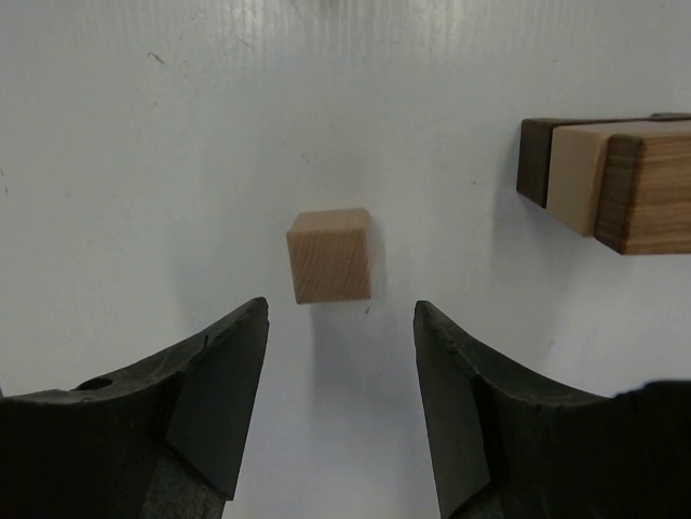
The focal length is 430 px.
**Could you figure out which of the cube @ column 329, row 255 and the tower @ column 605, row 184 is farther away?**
That's the cube.

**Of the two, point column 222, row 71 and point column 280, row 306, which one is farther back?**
The farther one is point column 280, row 306.

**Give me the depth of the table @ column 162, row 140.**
Maybe 17.5 cm.

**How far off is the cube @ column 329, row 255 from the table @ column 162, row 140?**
Roughly 8.7 cm.

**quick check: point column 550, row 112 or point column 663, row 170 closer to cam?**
That would be point column 663, row 170.

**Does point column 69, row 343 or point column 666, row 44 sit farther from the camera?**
Point column 69, row 343 lies farther out.

